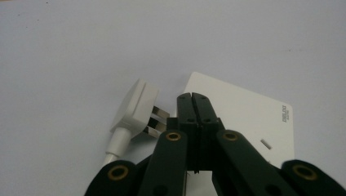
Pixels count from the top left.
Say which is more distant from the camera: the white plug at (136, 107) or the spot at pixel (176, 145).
The white plug at (136, 107)

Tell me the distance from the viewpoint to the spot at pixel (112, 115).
143 millimeters

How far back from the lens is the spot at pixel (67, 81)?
156 millimeters

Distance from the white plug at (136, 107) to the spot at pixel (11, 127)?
99 millimeters

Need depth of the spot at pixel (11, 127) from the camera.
130 millimeters

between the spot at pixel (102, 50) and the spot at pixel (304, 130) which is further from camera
The spot at pixel (102, 50)

